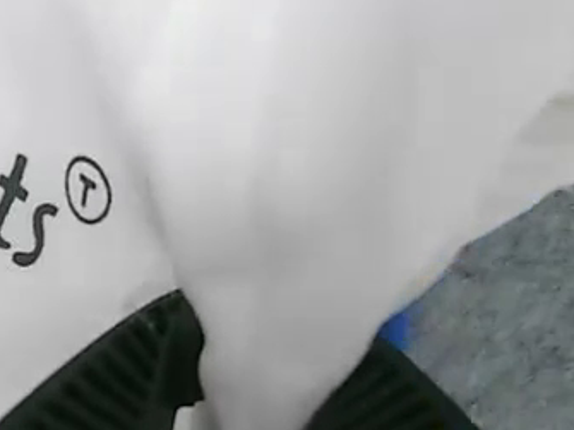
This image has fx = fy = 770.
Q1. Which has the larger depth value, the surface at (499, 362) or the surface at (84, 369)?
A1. the surface at (499, 362)

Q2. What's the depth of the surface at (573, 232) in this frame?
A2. 25.9 cm

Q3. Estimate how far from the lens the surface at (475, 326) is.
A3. 25.8 cm

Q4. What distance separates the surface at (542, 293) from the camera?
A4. 26.2 cm

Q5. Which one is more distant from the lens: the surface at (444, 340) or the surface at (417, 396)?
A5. the surface at (444, 340)

